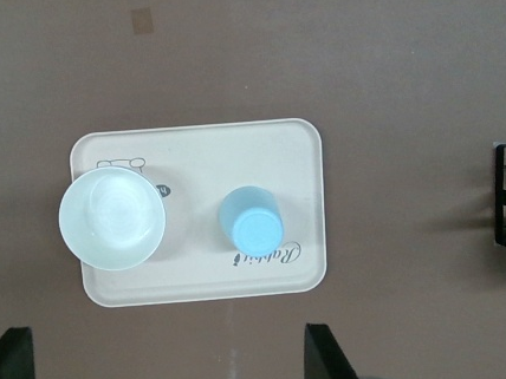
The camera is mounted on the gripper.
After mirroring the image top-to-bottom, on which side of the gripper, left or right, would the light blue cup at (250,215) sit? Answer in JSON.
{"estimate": "right"}
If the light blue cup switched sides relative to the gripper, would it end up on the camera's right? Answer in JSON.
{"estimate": "no"}
